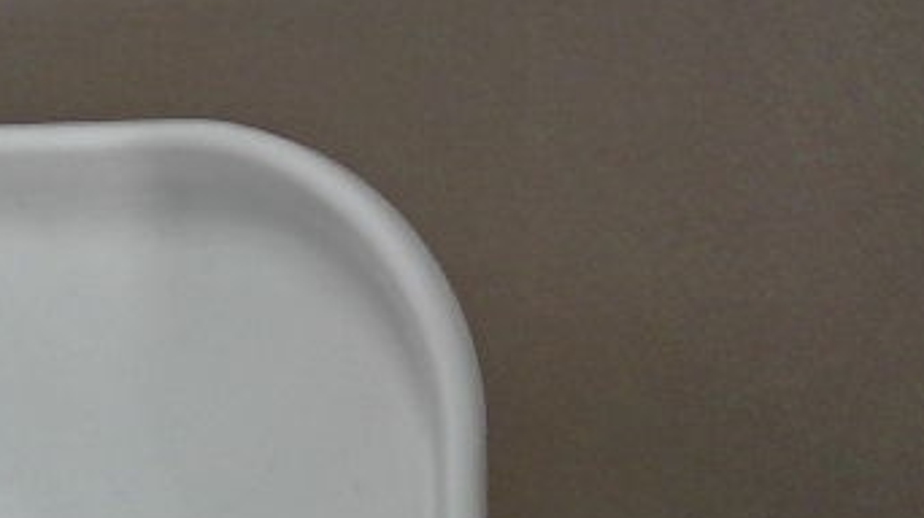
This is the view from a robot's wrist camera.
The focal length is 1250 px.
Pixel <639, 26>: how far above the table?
0.0 cm.

